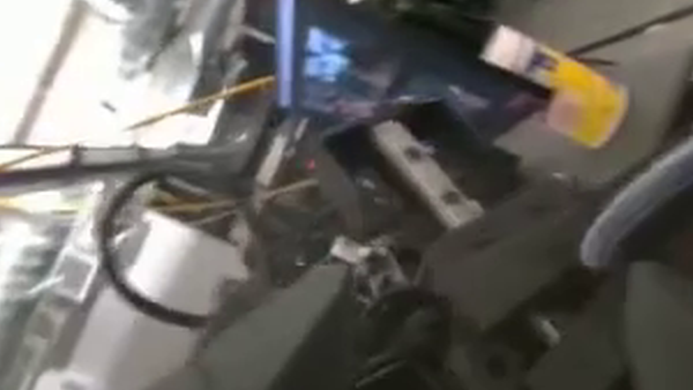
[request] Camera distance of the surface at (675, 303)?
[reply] Somewhere near 8.7cm.
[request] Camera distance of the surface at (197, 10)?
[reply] Somewhere near 534.3cm.
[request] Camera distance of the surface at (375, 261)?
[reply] Somewhere near 23.2cm.
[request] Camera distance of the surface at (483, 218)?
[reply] Somewhere near 21.4cm.
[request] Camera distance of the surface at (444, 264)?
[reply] Somewhere near 20.7cm.
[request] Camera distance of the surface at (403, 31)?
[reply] Somewhere near 99.5cm.
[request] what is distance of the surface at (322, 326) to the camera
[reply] Somewhere near 8.4cm.
